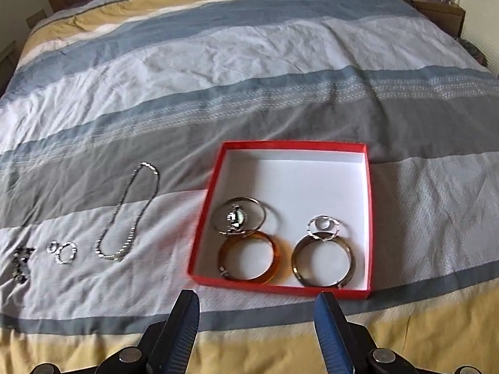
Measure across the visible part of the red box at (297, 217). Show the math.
True span ~ 21.6 cm
Opposite edges: (200, 212), (372, 222)
Span in pixels = sqrt((372 - 200)**2 + (222 - 212)**2) = 172 px
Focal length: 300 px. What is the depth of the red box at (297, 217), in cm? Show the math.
Distance from the camera = focal length * true span / span in pixels = 300 * 21.6 / 172 = 37.7 cm
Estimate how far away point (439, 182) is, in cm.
37.3
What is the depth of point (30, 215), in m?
0.453
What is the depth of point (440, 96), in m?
0.474
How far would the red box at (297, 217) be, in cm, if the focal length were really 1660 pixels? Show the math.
Distance from the camera = focal length * true span / span in pixels = 1660 * 21.6 / 172 = 208.5 cm
